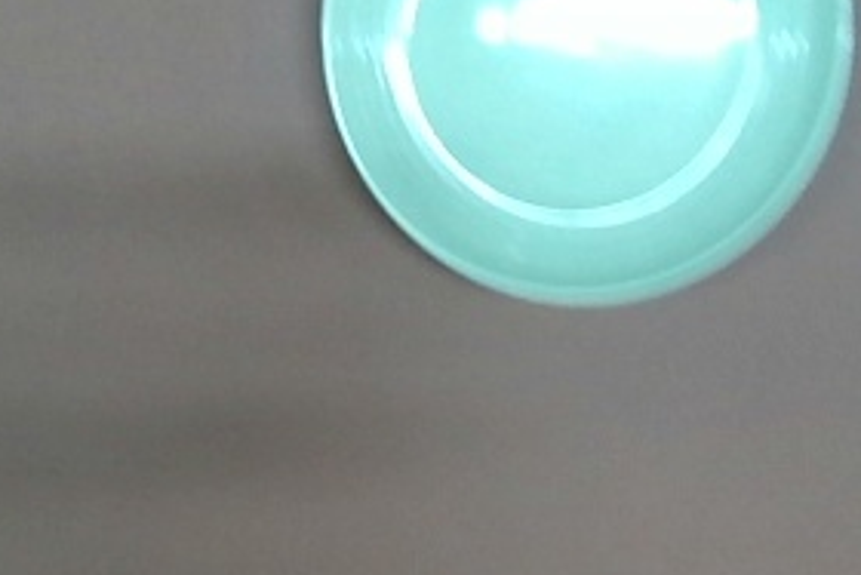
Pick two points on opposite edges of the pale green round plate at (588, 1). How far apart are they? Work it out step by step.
Physical size ≈ 19.8 cm
Edge pixels: (324, 29), (850, 29)
Size in pixels = 850 − 324 = 526 px
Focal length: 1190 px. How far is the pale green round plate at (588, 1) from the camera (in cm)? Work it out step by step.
Distance = focal length × physical size ÷ size in pixels = 1190 × 19.8 ÷ 526 = 44.8 cm
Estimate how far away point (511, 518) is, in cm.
51.4
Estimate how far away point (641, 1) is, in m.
0.457
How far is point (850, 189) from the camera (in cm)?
48.1
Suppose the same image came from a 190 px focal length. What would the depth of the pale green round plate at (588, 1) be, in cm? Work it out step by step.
Distance = focal length × physical size ÷ size in pixels = 190 × 19.8 ÷ 526 = 7.2 cm
